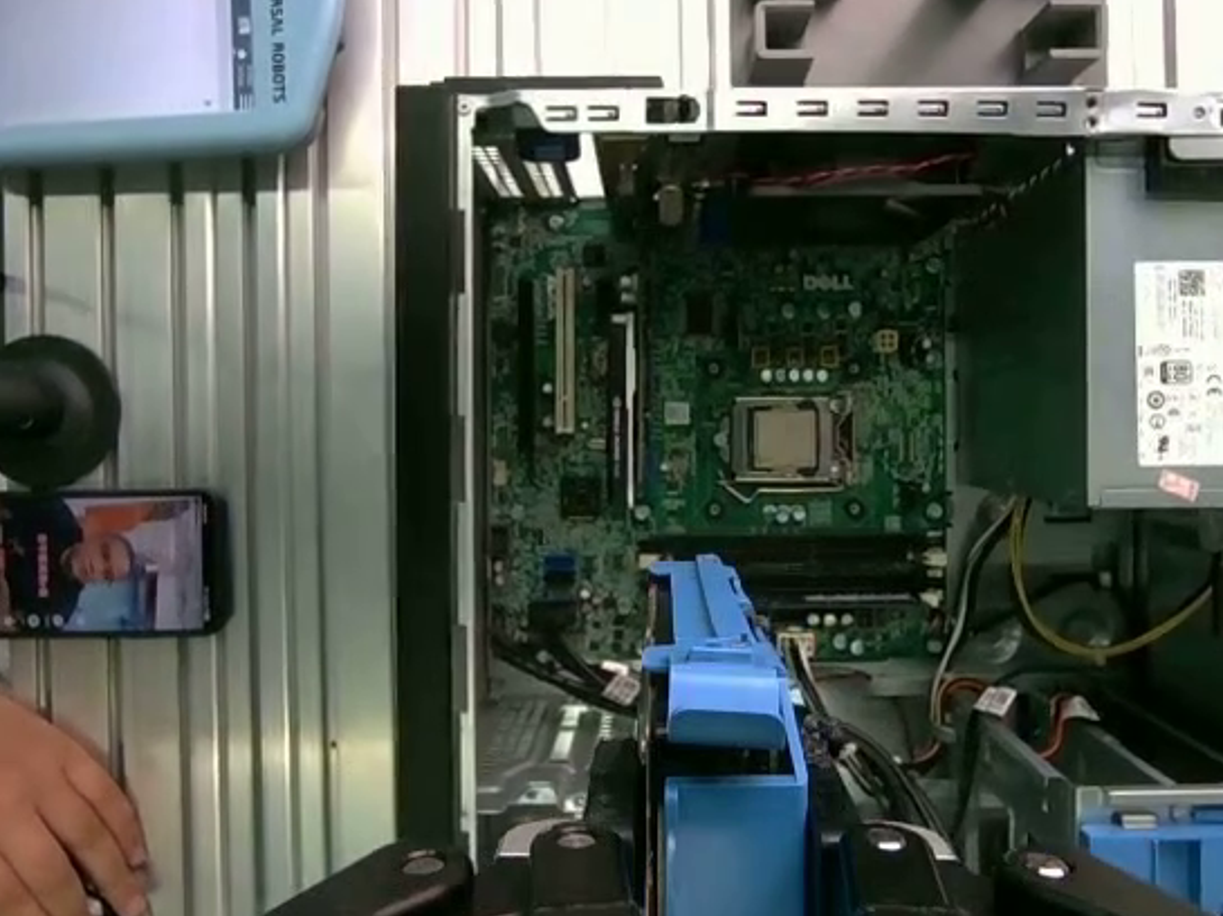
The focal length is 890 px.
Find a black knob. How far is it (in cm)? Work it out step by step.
Pixel: (21, 411)
Opposite edges: (31, 335), (31, 488)
Apparent size = 488 - 335 = 153 px
Actual size: about 8.4 cm
Depth = focal length * actual size / apparent size = 890 * 8.4 / 153 = 48.9 cm
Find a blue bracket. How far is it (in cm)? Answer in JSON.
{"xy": [1199, 867], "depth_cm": 32.1}
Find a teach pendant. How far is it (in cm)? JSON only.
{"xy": [144, 3], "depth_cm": 45.9}
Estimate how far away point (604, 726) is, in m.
0.42
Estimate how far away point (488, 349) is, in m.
0.47
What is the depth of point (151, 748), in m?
0.49
